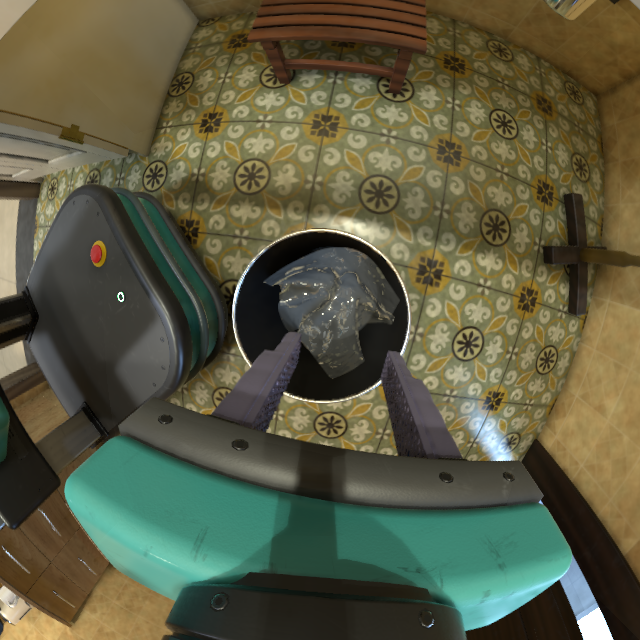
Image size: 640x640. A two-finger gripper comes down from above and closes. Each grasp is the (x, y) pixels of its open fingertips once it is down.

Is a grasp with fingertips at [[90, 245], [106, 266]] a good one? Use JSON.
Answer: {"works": true}

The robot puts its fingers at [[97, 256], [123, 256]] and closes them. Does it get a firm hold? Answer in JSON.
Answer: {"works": false, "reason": "finger_hits_object"}

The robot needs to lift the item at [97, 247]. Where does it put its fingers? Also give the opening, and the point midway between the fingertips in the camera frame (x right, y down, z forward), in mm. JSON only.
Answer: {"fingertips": [[87, 252], [111, 253]], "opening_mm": 73, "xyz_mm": [-395, -119, 370]}

